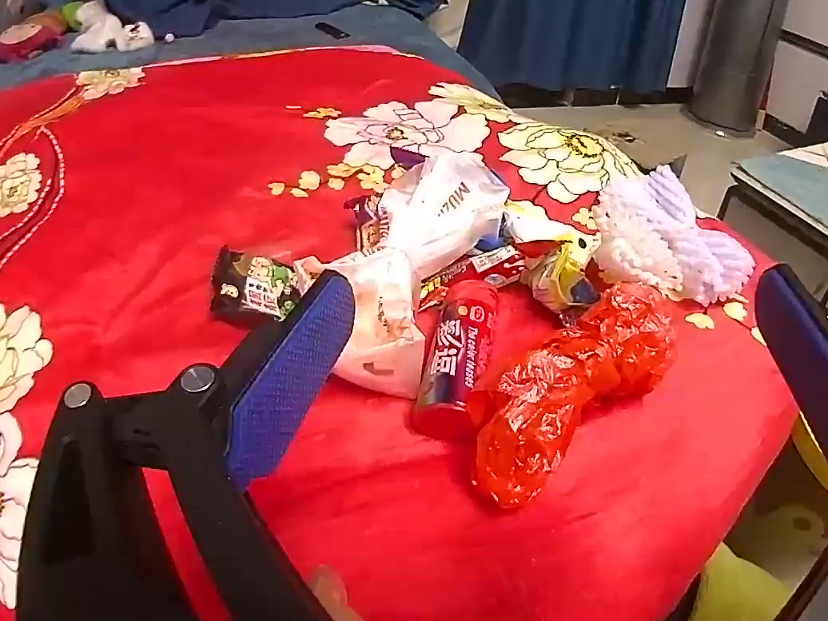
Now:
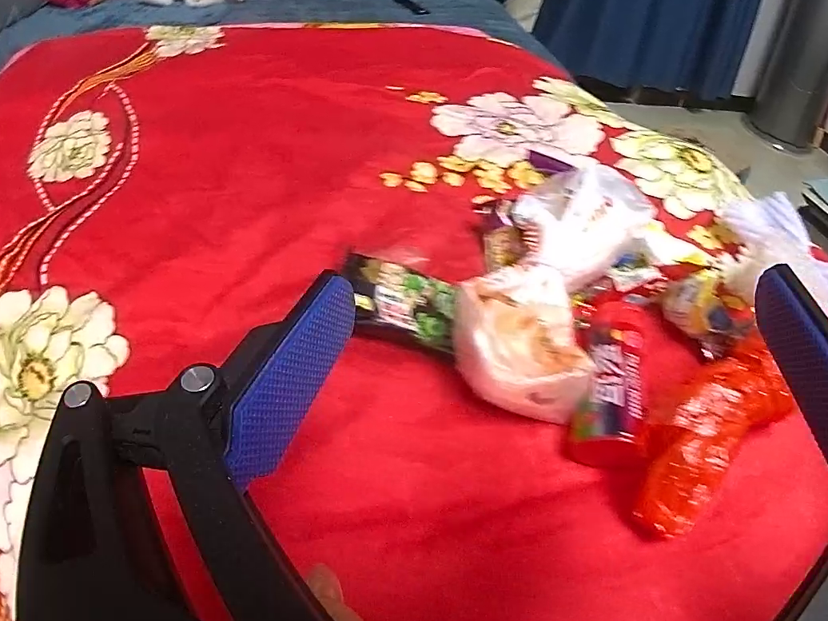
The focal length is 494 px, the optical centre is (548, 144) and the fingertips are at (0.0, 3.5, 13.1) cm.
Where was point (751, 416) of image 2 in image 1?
[591, 383]
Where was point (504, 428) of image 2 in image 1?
[357, 402]
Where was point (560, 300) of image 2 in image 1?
[402, 279]
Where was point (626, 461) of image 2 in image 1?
[466, 431]
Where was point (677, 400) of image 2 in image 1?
[505, 367]
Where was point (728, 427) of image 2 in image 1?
[559, 394]
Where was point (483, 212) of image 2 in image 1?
[353, 209]
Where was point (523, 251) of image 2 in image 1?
[379, 239]
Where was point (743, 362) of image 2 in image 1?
[582, 329]
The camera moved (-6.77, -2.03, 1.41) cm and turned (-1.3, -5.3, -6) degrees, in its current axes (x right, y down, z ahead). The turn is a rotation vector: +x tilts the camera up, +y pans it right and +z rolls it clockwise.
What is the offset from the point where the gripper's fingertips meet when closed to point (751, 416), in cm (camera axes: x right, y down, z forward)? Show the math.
In image 1: (591, 383)
Lens distortion: too large to triangulate
Depth by eye ≈ 19.1 cm
Right of the camera ≈ 9.5 cm
Down from the camera ≈ 12.8 cm
Offset = (right, down, depth) − fingertips = (9.5, 12.8, 19.1) − (0.0, 3.5, 13.1) = (9.5, 9.3, 6.0) cm
If I closed now, would that point be between the fingertips? no
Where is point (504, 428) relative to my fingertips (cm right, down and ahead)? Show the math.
In image 1: (357, 402)
Lens distortion: too large to triangulate
Depth by eye ≈ 20.5 cm
Right of the camera ≈ -2.1 cm
Down from the camera ≈ 13.5 cm
Offset = (right, down, depth) − fingertips = (-2.1, 13.5, 20.5) − (0.0, 3.5, 13.1) = (-2.1, 10.0, 7.4) cm
If I closed now, would that point be between the fingertips? no
